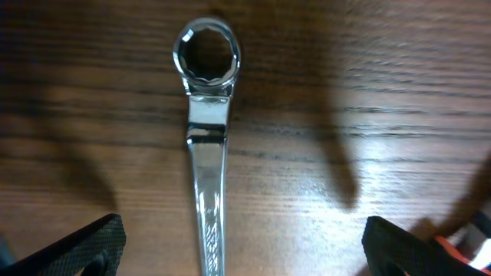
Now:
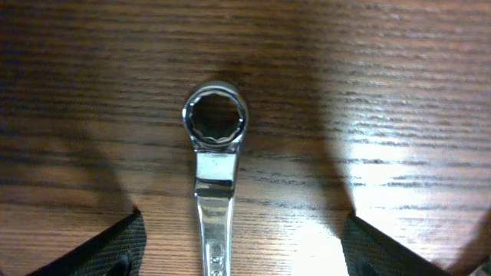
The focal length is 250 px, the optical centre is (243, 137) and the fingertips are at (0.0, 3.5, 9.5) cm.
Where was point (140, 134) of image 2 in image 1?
[131, 81]
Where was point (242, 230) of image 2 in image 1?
[237, 184]
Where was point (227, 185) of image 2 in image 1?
[220, 129]
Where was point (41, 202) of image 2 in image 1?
[33, 156]
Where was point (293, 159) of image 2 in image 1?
[288, 108]
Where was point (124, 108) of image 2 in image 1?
[114, 52]
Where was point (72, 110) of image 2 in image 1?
[60, 54]
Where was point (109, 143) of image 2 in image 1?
[100, 91]
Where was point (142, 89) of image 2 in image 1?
[131, 30]
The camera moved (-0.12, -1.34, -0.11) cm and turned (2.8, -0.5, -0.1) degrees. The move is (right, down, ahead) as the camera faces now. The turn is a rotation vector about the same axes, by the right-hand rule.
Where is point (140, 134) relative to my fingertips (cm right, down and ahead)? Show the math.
Same point in image 1: (131, 81)
Lens distortion: small
Corrected for the turn = (131, 81) rotated by (-2.8, 0.5, 0.1) degrees = (135, 94)
Parallax in y = 94 - 134 = -40 px
Pixels from centre = 94 - 137 = -43 px
Depth = (focal length * move down - pixels from centre * move ahead) / parallax = (250 * (-1.34) - (-43) * (-0.11)) / (-40) = (-335 - 4.73) / (-40) = -339.73 / (-40) = 8.5 cm
Right of the camera = (x - centre x) * depth / focal length = (140 - 243) * 8.5 / 250 = -3.5 cm
Down from the camera = (y - centre y) * depth / focal length = (134 - 137) * 8.5 / 250 = -0.1 cm
Offset = (right, down, depth) - fingertips = (-3.5, -0.1, 8.5) - (0.0, 3.5, 9.5) = (-3.5, -3.6, -1.0) cm
If I closed now, would that point be between the fingertips? no
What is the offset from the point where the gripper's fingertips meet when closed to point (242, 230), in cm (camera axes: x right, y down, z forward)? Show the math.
Same point in image 1: (237, 184)
Lens distortion: small
Corrected for the turn = (237, 184) rotated by (-2.8, 0.5, 0.1) degrees = (239, 197)
Parallax in y = 197 - 230 = -33 px
Pixels from centre = 197 - 137 = 60 px
Depth = (focal length * move down - pixels from centre * move ahead) / parallax = (250 * (-1.34) - 60 * (-0.11)) / (-33) = (-335 - (-6.6)) / (-33) = -328.4 / (-33) = 10.0 cm
Right of the camera = (x - centre x) * depth / focal length = (242 - 243) * 10.0 / 250 = 0.0 cm
Down from the camera = (y - centre y) * depth / focal length = (230 - 137) * 10.0 / 250 = 3.7 cm
Offset = (right, down, depth) - fingertips = (0.0, 3.7, 10.0) - (0.0, 3.5, 9.5) = (0.0, 0.2, 0.5) cm
If I closed now, would that point be between the fingertips? yes
